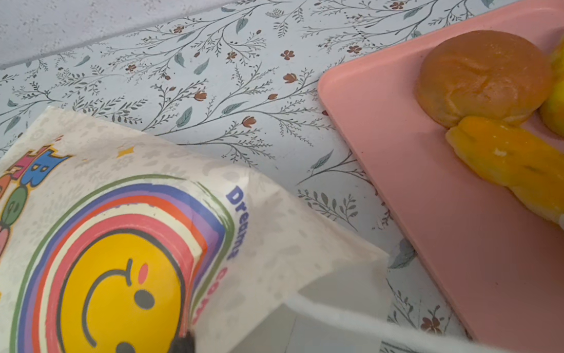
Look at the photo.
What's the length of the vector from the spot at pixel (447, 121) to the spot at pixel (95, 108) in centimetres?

Approx. 38.4 centimetres.

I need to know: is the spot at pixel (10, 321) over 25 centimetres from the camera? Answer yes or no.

No.

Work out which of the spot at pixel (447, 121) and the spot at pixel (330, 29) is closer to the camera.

The spot at pixel (447, 121).

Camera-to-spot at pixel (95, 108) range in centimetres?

Approx. 40.3 centimetres.

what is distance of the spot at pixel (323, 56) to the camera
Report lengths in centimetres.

Approx. 42.6 centimetres.

